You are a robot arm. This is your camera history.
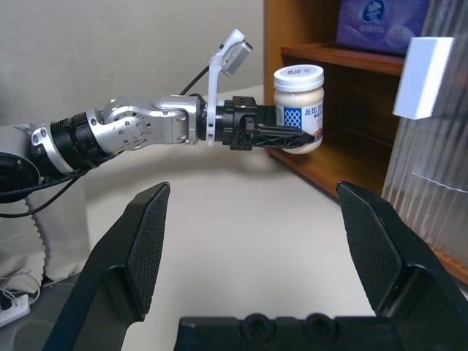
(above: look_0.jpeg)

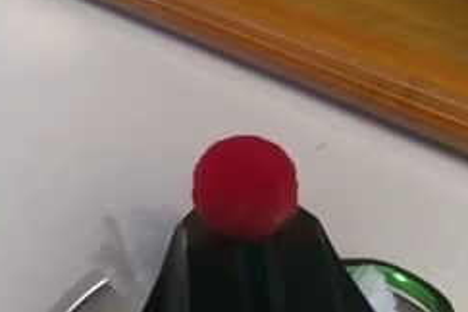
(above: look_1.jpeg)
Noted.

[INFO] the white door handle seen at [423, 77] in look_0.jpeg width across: 0.028 meters
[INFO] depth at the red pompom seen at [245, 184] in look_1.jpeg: 0.093 meters
